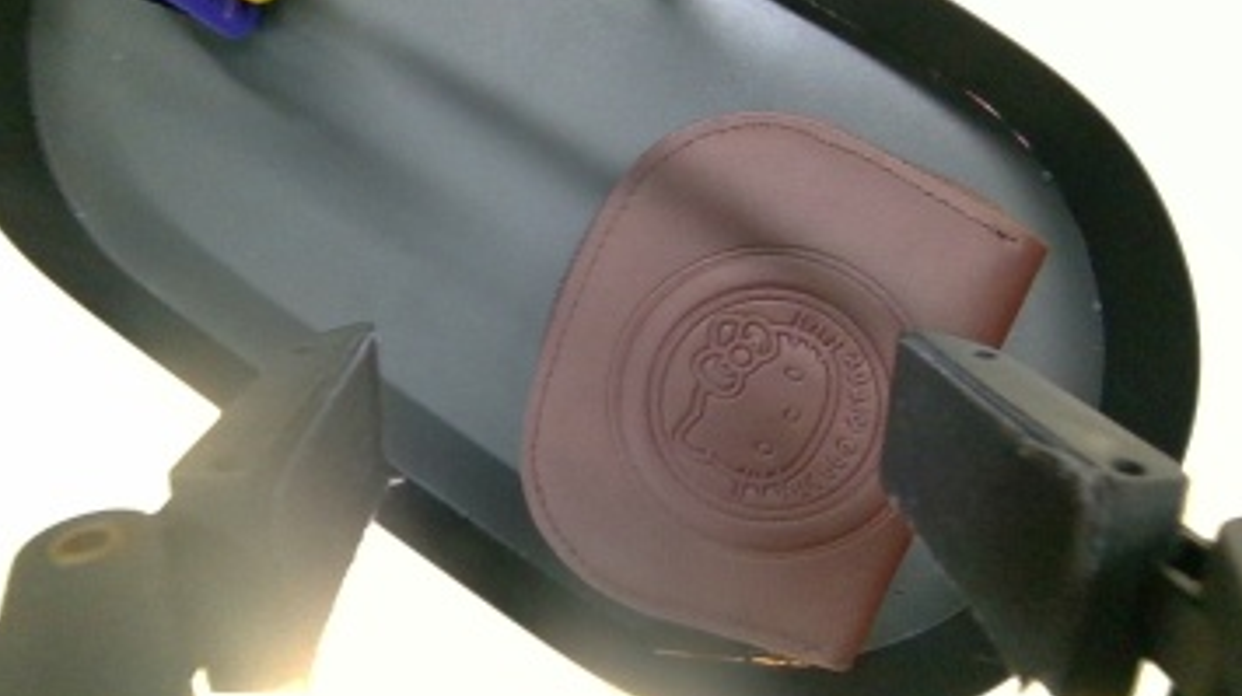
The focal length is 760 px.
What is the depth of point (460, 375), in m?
0.189
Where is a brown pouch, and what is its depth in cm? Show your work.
Location: (781, 250)
Edges: (644, 608), (863, 143)
Size in pixels = √((863 - 644)² + (608 - 143)²) = 514 px
Actual size ≈ 10.6 cm
Depth = focal length × actual size / size in pixels = 760 × 10.6 / 514 = 15.7 cm
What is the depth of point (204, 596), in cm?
6.8
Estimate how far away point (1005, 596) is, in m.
0.079
